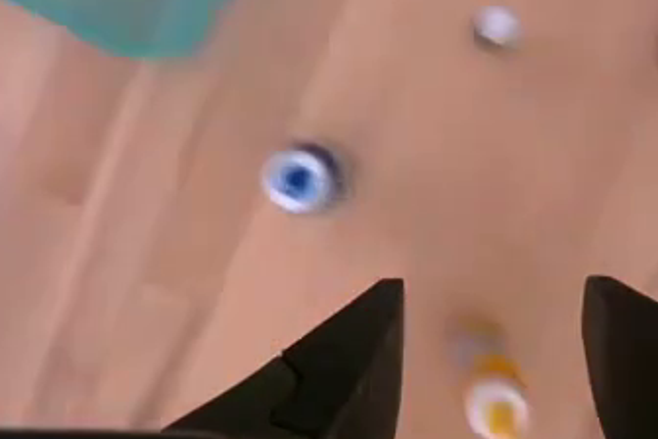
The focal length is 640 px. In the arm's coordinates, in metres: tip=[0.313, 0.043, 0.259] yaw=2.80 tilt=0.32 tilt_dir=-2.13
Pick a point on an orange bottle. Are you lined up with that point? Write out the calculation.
Orange bottle: pixel (494, 396)
Spot straight below the gripper: (403, 213)
Gap right in the image ≈ 0.038 m
Gap up in the image ≈ -0.081 m
Image right, in the arm's axes = (cos(yaw), sin(yaw)) = (cos(2.80), sin(2.80)) = (-0.942, 0.335)
Image up, in the arm's axes = (-sin(yaw), cos(yaw)) = (-0.335, -0.942)
Move = gap right × image right + gap up × image up = 0.038 × (-0.942, 0.335) + (-0.081) × (-0.335, -0.942) = (-0.009, 0.089) m
New position = tip + move = (0.313, 0.043) + (-0.009, 0.089) = (0.304, 0.132) m
Length of the move = √((-0.009)² + 0.089²) = 0.089 m
Lined up (within 0.02 m)? 0.089 ≥ 0.02, so no
